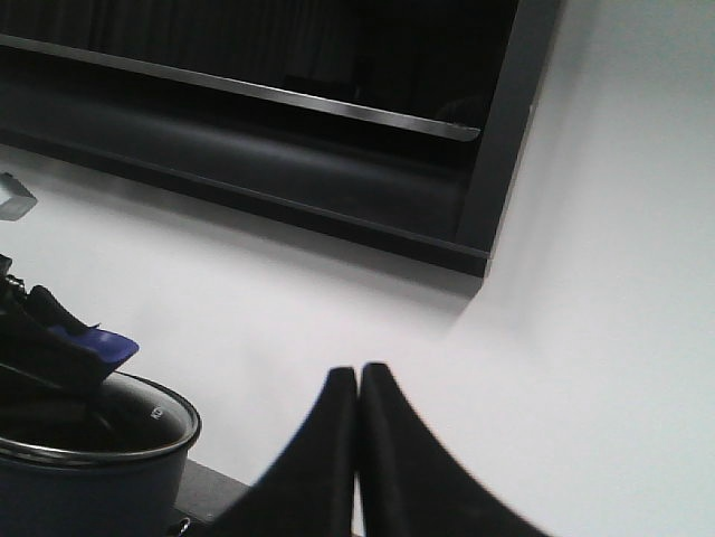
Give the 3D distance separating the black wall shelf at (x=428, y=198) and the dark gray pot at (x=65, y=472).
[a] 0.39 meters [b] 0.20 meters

[a] 0.39 meters

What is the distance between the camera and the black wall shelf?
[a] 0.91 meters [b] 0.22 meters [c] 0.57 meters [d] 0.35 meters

[c] 0.57 meters

